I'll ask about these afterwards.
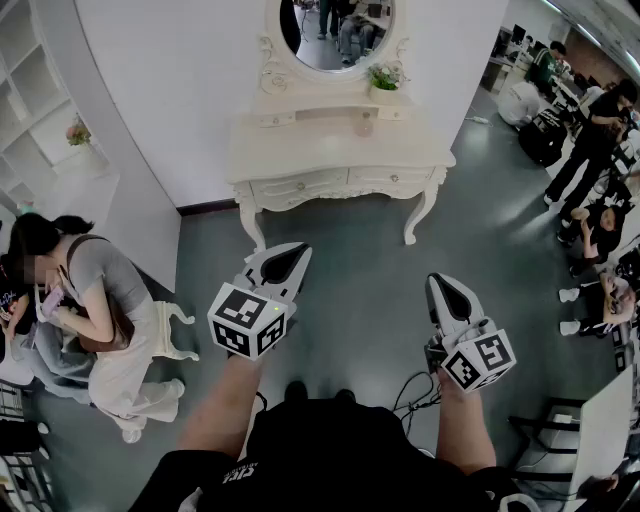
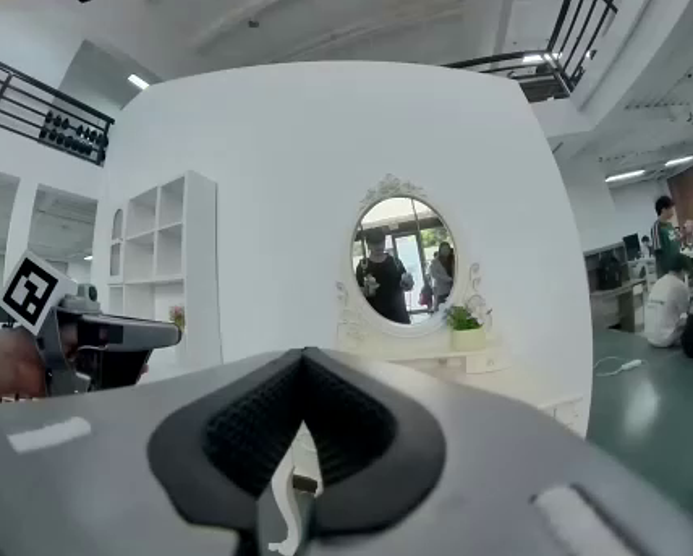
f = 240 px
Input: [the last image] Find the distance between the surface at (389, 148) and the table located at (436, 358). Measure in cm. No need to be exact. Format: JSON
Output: {"answer_cm": 95}
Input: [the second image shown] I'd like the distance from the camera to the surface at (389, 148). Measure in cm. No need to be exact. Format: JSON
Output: {"answer_cm": 108}
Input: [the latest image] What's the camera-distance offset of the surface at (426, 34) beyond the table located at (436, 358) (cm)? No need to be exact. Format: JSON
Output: {"answer_cm": 197}
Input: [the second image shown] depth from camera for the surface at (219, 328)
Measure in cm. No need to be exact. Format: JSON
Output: {"answer_cm": 135}
